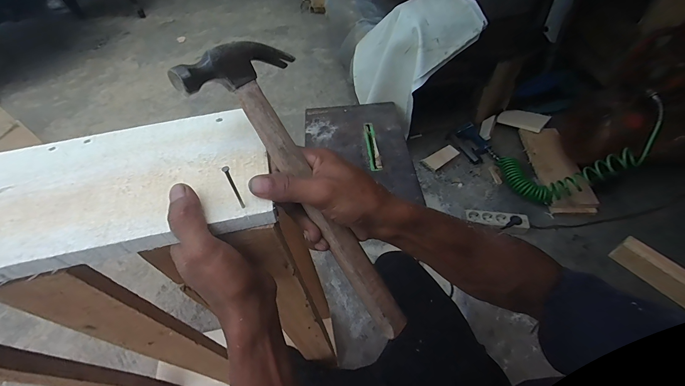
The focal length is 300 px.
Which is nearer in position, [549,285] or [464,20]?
[549,285]

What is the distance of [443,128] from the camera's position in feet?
4.126

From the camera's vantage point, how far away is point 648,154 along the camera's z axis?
88.1 centimetres

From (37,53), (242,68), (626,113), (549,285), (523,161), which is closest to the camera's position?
(242,68)

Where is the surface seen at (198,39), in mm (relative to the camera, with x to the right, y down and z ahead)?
(-976, -1041, 2057)

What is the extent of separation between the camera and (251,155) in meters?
0.297

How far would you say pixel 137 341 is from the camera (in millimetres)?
418

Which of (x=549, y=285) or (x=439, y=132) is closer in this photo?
(x=549, y=285)

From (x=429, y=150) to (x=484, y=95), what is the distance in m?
0.297

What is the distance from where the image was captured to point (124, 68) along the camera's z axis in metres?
1.766

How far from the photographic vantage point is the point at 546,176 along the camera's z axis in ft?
3.444

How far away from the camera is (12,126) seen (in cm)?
126.2

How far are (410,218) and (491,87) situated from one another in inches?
42.93

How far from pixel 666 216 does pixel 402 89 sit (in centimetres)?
90.0

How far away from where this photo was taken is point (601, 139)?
2.995 ft

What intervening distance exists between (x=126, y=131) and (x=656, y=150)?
4.122ft

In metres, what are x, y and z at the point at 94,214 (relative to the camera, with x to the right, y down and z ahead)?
(-0.214, 0.019, 0.263)

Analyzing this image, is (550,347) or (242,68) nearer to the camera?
(242,68)

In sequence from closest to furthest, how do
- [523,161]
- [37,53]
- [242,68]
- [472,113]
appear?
[242,68], [523,161], [472,113], [37,53]

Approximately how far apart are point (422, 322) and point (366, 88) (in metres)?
0.898

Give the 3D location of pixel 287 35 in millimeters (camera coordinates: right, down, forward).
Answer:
(-366, -1039, 2003)

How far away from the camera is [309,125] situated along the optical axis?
1.047 metres

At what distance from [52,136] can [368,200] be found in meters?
1.854
